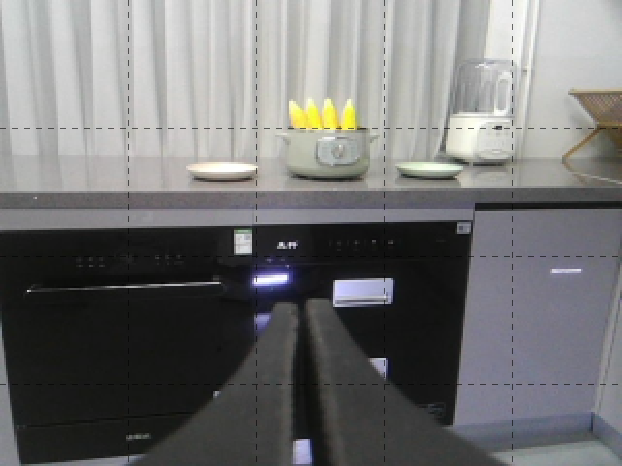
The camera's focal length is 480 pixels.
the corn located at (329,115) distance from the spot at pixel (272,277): 0.53 m.
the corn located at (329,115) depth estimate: 1.44 m.
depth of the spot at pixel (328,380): 0.08 m.
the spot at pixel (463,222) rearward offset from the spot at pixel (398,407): 1.21 m.
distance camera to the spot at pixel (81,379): 1.19 m.
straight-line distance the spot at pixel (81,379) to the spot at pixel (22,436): 0.21 m.
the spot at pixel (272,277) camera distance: 1.23 m.
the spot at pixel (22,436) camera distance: 1.20 m.
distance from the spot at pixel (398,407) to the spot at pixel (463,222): 1.28 m.
